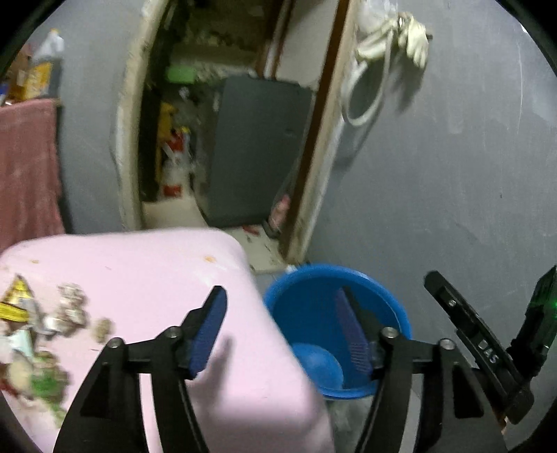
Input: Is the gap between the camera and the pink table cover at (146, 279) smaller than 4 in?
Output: No
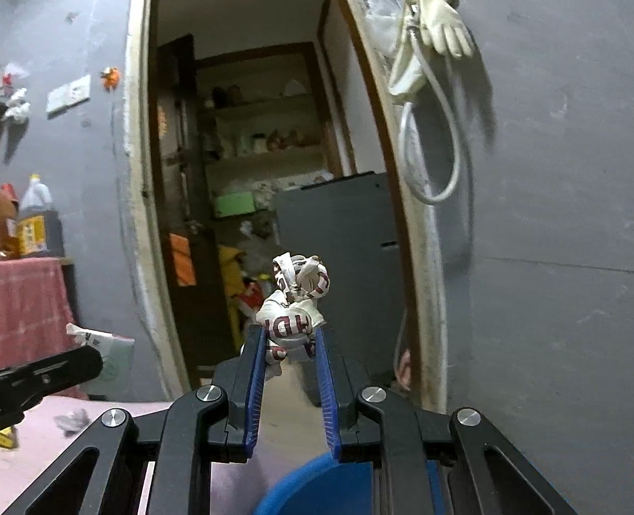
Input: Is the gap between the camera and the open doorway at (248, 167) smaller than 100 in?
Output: Yes
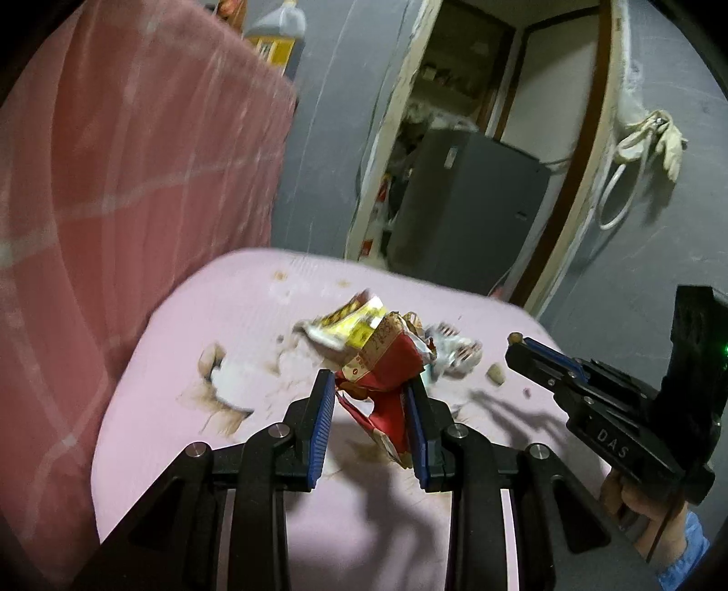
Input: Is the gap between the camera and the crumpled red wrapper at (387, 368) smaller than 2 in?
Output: No
